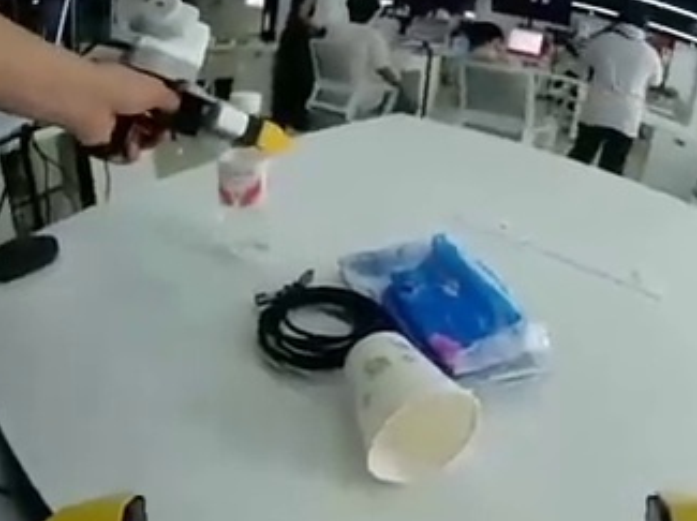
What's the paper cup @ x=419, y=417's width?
6.7 cm.
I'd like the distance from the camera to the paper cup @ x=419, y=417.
25.2 cm.
